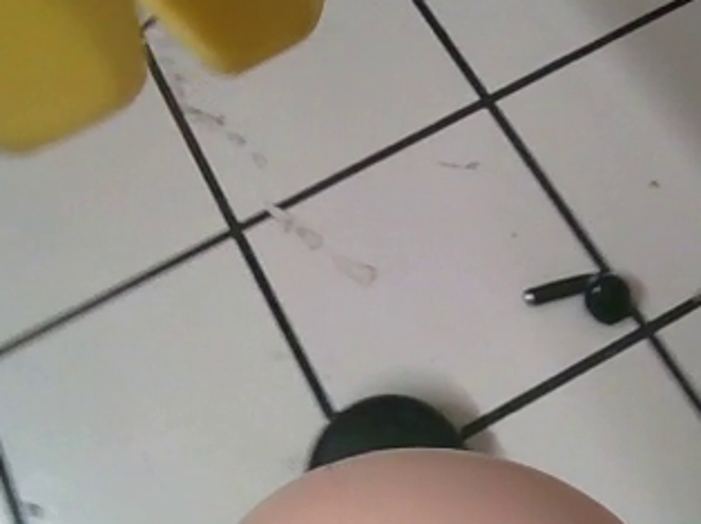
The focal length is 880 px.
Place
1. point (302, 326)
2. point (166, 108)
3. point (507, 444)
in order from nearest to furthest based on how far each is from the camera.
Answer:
1. point (507, 444)
2. point (302, 326)
3. point (166, 108)

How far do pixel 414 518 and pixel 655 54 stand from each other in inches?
10.78

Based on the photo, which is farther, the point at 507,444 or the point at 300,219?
the point at 300,219

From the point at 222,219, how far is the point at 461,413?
0.352 feet

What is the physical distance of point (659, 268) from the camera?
0.280m

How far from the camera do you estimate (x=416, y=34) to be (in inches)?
12.97

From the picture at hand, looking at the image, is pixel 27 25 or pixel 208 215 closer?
pixel 27 25

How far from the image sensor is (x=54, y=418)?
0.291 meters

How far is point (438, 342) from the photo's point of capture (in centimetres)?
28.1

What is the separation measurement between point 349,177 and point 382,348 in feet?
0.211

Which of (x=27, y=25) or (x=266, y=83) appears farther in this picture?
(x=266, y=83)

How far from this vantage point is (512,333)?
10.98 inches

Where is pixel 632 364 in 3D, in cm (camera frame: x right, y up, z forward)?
(8.8, -3.2, 26.9)

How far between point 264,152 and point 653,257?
0.140m

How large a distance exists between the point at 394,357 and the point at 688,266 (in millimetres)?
100

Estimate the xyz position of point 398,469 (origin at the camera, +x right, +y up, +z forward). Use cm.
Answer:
(0.5, -1.9, 8.2)

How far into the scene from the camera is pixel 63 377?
0.296 m

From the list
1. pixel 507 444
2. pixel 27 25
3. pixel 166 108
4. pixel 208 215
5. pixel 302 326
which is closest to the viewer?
pixel 27 25

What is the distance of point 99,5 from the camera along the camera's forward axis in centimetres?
6.4

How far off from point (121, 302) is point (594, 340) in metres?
0.157

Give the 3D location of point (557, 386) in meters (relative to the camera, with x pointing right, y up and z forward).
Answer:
(0.065, -0.039, 0.271)

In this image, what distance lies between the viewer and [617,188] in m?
0.293

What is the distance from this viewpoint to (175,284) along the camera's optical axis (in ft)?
0.996
